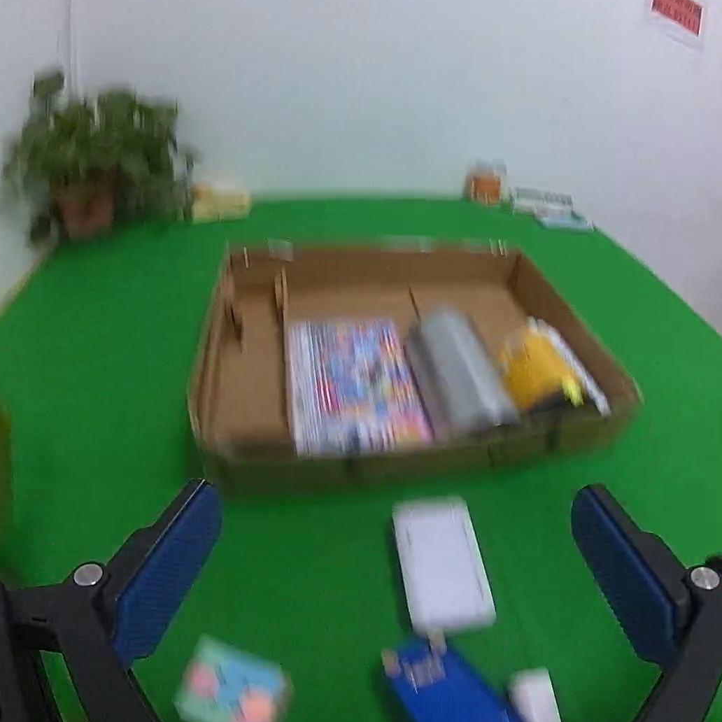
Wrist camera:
- the small colourful cube distance from viewpoint (inches): 7.3
- width (the silver can) (inches): 3.0
- the blue box near (455, 713) camera distance (inches): 7.9
- the shallow cardboard box near (413, 469) distance from viewpoint (inches): 14.2
- the colourful flat box near (354, 385)/the orange jar farther from lens: orange jar
